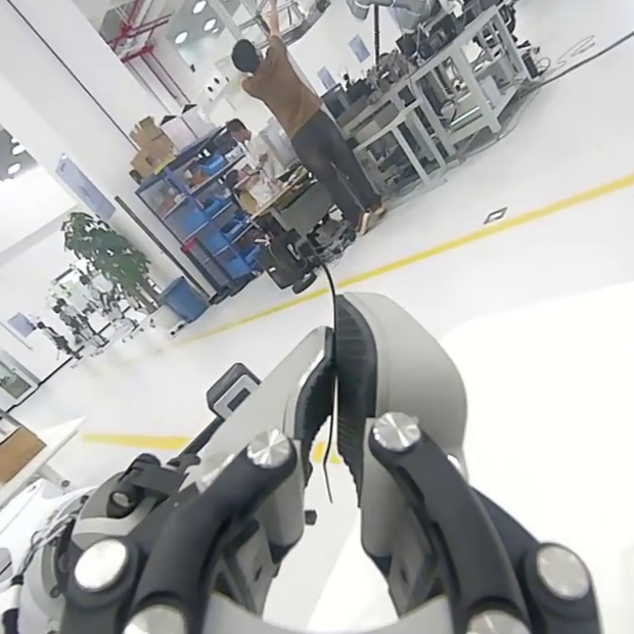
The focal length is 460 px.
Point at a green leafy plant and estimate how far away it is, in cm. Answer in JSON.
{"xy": [90, 239], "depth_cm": 535.9}
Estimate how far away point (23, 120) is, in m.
4.40
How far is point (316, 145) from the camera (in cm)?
355.4
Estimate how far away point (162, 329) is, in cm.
569.4
